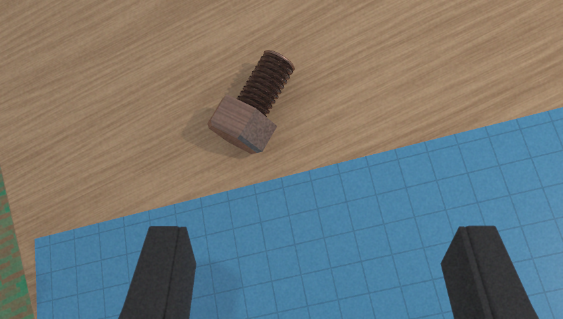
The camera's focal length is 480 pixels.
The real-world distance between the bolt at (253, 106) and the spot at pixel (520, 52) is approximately 14.4 centimetres.
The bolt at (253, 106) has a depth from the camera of 25.1 centimetres.
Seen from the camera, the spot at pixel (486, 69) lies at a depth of 25.5 centimetres.
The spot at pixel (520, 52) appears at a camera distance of 25.4 centimetres.
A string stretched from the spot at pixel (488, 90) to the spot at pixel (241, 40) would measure 14.2 centimetres.
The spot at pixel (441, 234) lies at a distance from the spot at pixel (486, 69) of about 9.2 centimetres.
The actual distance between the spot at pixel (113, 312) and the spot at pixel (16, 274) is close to 97.2 centimetres.
